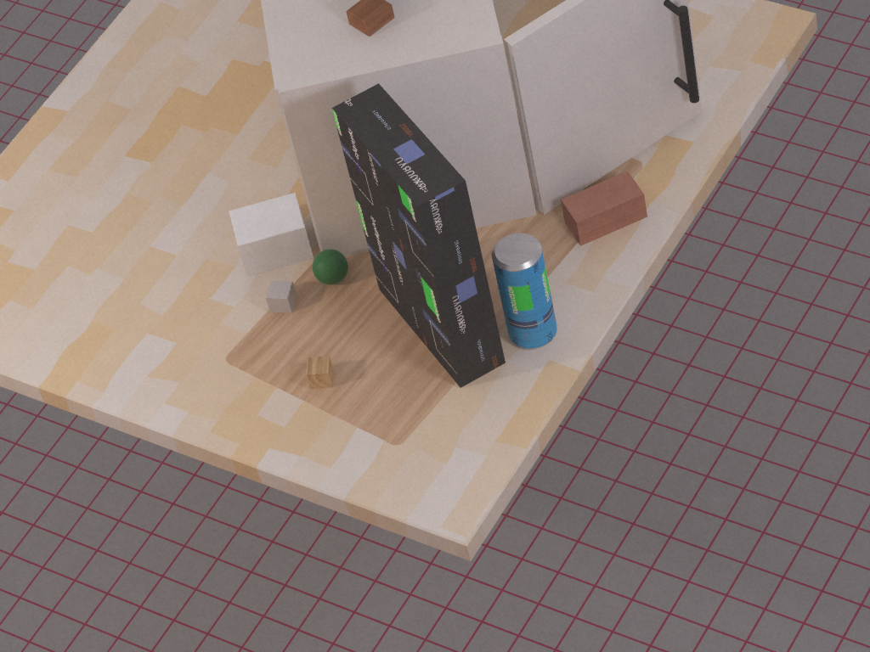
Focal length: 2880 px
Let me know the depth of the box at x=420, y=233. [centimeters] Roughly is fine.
290 centimeters.
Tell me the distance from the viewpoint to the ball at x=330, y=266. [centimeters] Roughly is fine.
316 centimeters.
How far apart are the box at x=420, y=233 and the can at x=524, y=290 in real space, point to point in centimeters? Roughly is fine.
17 centimeters.
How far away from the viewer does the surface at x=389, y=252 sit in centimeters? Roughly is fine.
305 centimeters.
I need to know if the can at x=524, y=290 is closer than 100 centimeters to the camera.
No.
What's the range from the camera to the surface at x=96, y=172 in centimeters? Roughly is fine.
337 centimeters.
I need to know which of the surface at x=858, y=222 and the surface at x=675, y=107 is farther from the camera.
The surface at x=858, y=222.
